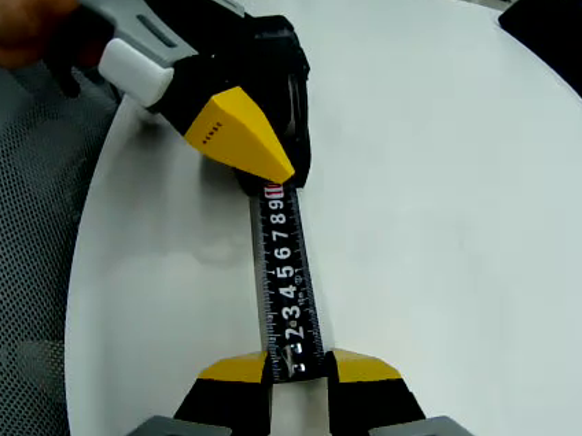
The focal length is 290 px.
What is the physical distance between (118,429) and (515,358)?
0.219 m

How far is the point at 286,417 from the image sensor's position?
11.1 centimetres

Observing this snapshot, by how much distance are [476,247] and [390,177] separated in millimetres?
69

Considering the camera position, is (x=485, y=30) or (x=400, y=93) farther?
(x=485, y=30)

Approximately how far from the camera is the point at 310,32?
281 millimetres

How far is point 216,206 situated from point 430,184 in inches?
5.26

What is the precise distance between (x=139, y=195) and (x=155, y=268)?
5.8 centimetres

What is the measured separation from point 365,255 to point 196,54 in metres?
0.130

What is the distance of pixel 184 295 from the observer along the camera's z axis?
5.63 inches

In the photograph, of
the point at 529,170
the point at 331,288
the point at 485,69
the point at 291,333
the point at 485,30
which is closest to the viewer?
the point at 291,333

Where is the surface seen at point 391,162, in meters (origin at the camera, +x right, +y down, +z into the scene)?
(0.066, -0.036, 0.179)

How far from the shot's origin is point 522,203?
0.520 feet

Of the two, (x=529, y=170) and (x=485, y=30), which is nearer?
(x=529, y=170)

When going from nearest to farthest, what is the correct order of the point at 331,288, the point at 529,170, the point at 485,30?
the point at 331,288, the point at 529,170, the point at 485,30

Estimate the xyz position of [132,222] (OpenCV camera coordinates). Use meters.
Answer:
(-0.102, 0.003, 0.167)

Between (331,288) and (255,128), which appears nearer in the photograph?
(255,128)

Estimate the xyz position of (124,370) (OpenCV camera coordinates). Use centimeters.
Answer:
(-8.9, 8.2, 12.2)

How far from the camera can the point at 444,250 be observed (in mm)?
147

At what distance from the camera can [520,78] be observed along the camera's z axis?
0.242 m

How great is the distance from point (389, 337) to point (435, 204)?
85mm

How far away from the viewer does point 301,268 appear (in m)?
0.133

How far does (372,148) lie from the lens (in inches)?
7.30

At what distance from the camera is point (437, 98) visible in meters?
0.214
